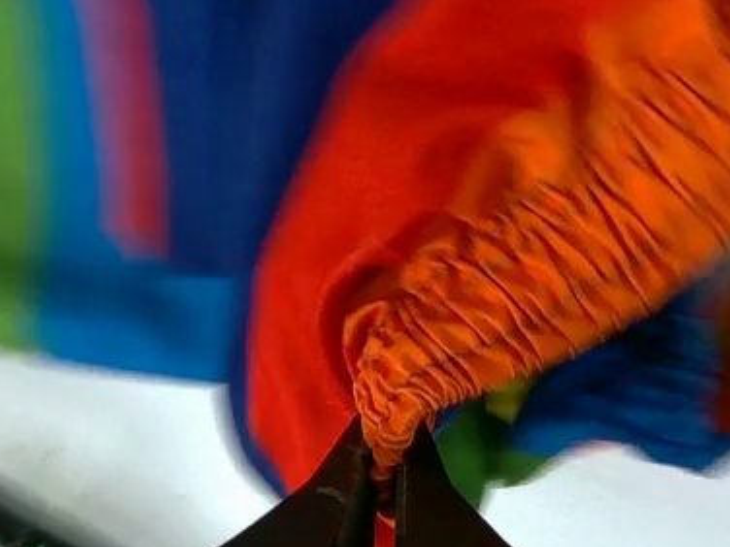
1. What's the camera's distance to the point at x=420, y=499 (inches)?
3.9 in
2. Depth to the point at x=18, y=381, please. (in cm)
49.3 cm
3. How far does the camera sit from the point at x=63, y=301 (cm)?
27.7 cm
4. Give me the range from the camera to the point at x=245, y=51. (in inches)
8.8 in
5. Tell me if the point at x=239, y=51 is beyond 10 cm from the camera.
yes
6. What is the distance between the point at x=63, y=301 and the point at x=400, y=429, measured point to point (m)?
0.189 m
